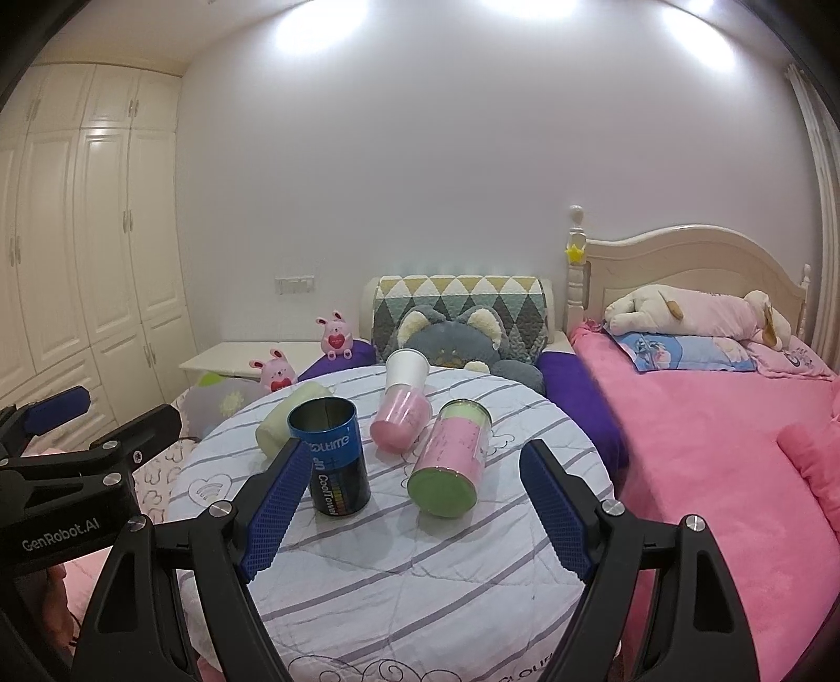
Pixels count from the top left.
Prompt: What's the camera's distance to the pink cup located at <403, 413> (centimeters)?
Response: ~39.0 centimeters

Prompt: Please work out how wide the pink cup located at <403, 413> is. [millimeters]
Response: ~59 millimeters

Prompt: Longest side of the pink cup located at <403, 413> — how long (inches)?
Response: ~3.5 inches

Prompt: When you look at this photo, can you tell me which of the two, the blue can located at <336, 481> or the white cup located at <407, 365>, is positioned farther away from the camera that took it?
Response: the white cup

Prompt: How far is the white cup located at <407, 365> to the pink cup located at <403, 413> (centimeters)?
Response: ~12.7 centimeters

